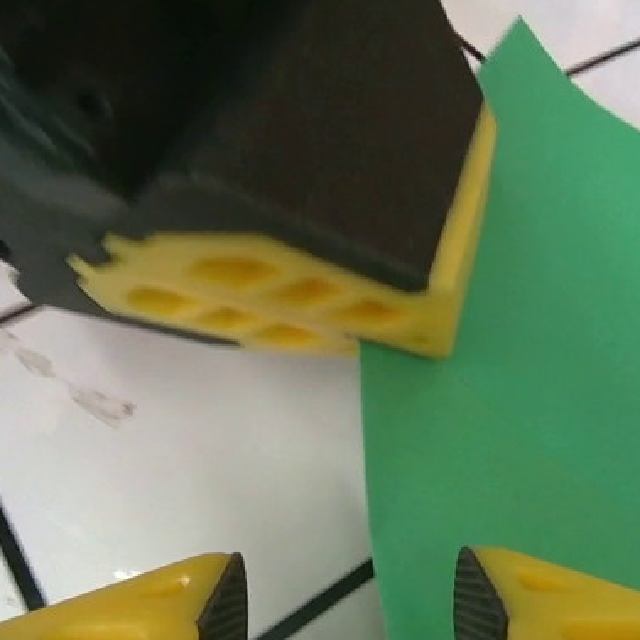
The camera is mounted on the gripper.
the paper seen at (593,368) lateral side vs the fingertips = right
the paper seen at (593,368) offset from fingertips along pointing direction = 2.8 in
